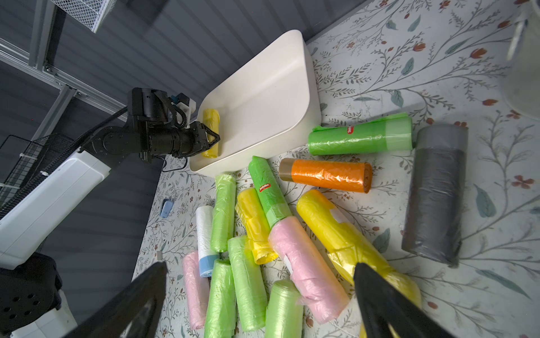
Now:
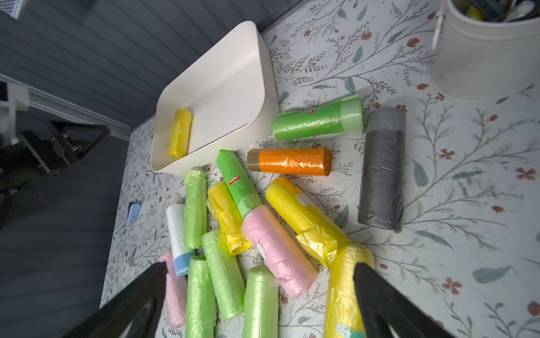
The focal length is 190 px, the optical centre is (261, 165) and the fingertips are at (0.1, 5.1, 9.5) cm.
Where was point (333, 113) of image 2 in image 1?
[376, 132]
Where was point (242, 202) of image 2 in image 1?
[271, 211]
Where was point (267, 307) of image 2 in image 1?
[290, 327]
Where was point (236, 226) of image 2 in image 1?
[263, 234]
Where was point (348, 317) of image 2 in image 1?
out of view
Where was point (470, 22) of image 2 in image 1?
out of view
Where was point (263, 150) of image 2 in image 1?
[297, 160]
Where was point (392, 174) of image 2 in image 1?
[448, 199]
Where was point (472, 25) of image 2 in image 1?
out of view
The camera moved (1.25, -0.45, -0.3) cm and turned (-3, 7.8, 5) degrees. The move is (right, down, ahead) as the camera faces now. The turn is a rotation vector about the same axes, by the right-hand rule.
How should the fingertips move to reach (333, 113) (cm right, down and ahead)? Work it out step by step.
In image 1: (376, 132)
Lens distortion: small
Corrected for the turn = (376, 132) rotated by (3, -7.8, -5) degrees = (341, 116)
Shift in x = 341 − 333 = 8 px, too small to triangulate
Depth by eye ≈ 29.2 cm
Right of the camera ≈ 11.1 cm
Down from the camera ≈ -7.5 cm
From the fingertips = (right, down, depth) − fingertips = (11.1, -7.5, 29.2) − (0.1, 5.1, 9.5) = (11.0, -12.6, 19.7) cm
Between the fingers? no
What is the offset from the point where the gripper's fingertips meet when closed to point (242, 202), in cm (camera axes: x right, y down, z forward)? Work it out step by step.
In image 1: (271, 211)
Lens distortion: small
Corrected for the turn = (271, 211) rotated by (3, -7.8, -5) degrees = (249, 201)
Shift in x = 249 − 242 = 7 px, too small to triangulate
Depth by eye ≈ 34.0 cm
Right of the camera ≈ -3.5 cm
Down from the camera ≈ 6.2 cm
From the fingertips = (right, down, depth) − fingertips = (-3.5, 6.2, 34.0) − (0.1, 5.1, 9.5) = (-3.6, 1.1, 24.5) cm
Between the fingers? no
